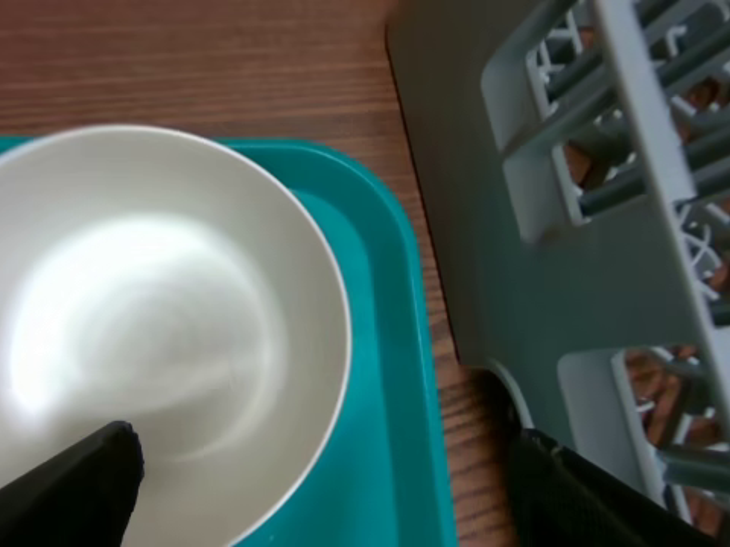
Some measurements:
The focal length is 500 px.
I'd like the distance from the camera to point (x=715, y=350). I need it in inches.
That's 4 inches.

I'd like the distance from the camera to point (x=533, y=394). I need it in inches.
That's 7 inches.

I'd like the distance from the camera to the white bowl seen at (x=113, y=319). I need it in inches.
That's 6 inches.

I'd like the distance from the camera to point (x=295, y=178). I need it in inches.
That's 8 inches.

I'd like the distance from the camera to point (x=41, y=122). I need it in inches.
That's 7 inches.

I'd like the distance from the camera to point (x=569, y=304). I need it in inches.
That's 6 inches.

